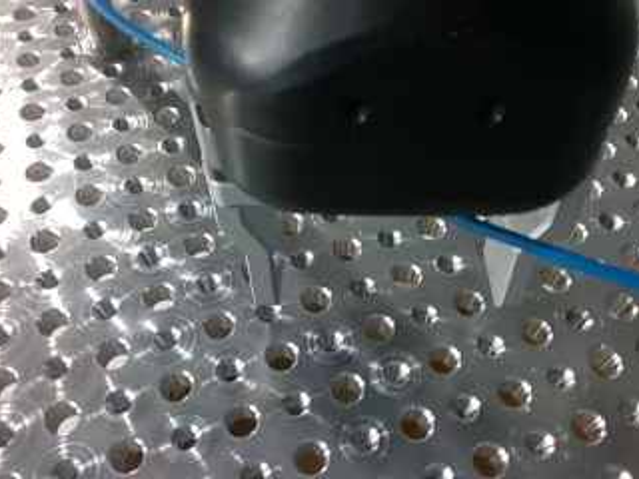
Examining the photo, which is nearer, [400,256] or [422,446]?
[422,446]

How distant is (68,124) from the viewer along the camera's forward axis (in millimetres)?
213

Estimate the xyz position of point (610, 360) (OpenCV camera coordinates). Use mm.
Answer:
(81, 34, 167)

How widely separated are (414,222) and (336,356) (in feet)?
0.171

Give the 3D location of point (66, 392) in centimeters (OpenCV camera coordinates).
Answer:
(-6.5, 4.0, 15.9)

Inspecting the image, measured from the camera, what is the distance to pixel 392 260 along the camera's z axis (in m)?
0.184

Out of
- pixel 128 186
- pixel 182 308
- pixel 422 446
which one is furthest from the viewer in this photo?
pixel 128 186

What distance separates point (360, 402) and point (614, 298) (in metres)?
0.083

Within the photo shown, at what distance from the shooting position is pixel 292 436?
0.503 ft

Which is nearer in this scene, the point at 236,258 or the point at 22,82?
the point at 236,258

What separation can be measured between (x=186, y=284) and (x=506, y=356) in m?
0.093

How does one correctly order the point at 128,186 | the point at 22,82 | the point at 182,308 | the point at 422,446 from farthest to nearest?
the point at 22,82, the point at 128,186, the point at 182,308, the point at 422,446

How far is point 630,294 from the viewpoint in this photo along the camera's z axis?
0.583ft

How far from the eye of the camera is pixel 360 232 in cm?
18.9

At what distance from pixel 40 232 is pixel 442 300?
12.2 centimetres

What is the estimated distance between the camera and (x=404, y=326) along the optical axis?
17.1 cm

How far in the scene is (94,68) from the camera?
0.229m

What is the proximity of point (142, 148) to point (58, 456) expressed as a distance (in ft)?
0.333

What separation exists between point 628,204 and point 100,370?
170 millimetres

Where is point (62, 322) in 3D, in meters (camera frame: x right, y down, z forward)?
(-0.071, 0.023, 0.171)

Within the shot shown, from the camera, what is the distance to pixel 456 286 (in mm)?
179

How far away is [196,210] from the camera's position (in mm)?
194
